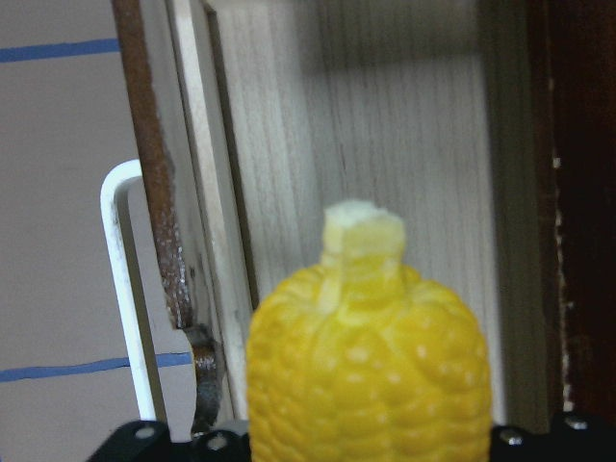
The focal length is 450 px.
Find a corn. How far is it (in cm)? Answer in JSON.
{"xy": [369, 370], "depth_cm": 9.1}
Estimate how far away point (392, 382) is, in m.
0.090
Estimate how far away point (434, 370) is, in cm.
9.2
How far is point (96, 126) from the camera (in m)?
0.338
